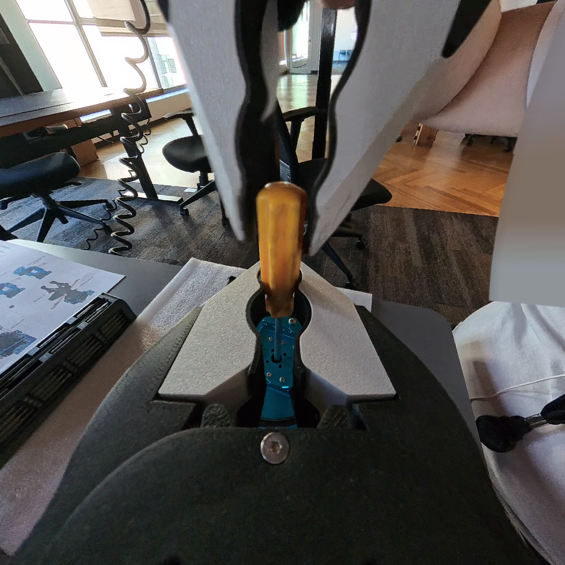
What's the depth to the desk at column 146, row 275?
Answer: I'd estimate 36.5 cm.
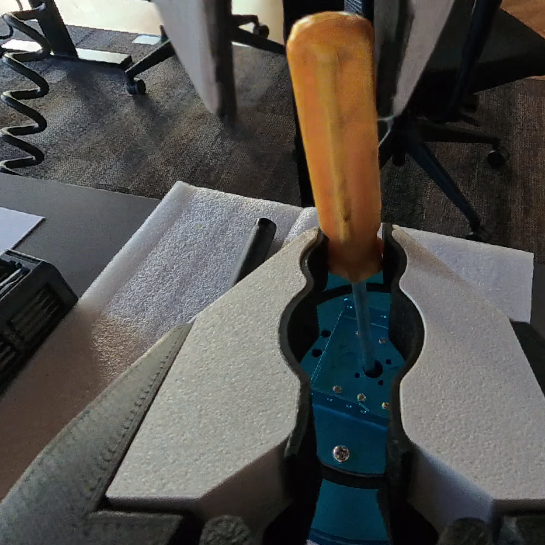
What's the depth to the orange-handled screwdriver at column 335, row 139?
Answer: I'd estimate 9.9 cm.
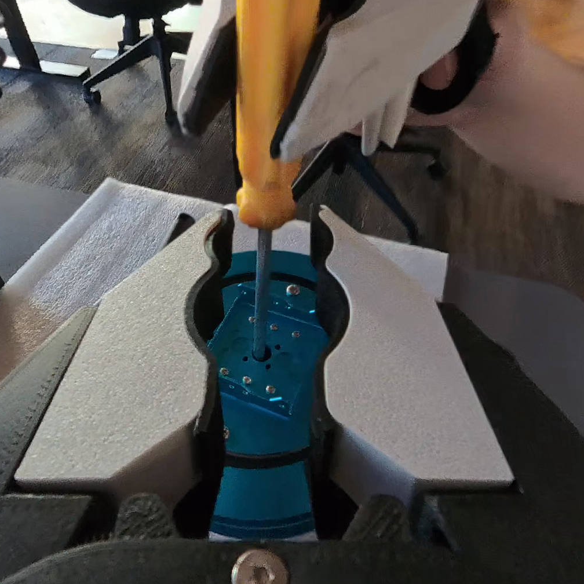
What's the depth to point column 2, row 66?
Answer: I'd estimate 196.2 cm.
